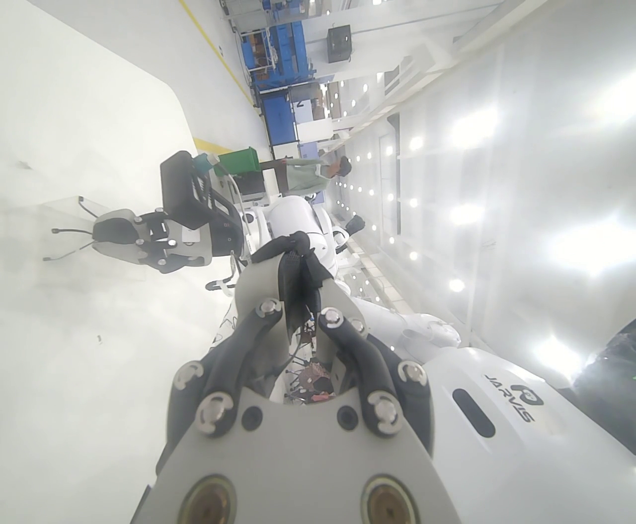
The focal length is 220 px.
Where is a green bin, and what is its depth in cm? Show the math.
Pixel: (244, 161)
Endpoints: (225, 166), (258, 158)
Apparent size = √((258 - 225)² + (166 - 158)²) = 34 px
Physical size ≈ 37.4 cm
Depth = focal length × physical size / apparent size = 220 × 37.4 / 34 = 242.0 cm
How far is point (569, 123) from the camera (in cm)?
311.3
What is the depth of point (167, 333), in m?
0.40
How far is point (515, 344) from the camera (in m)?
4.32
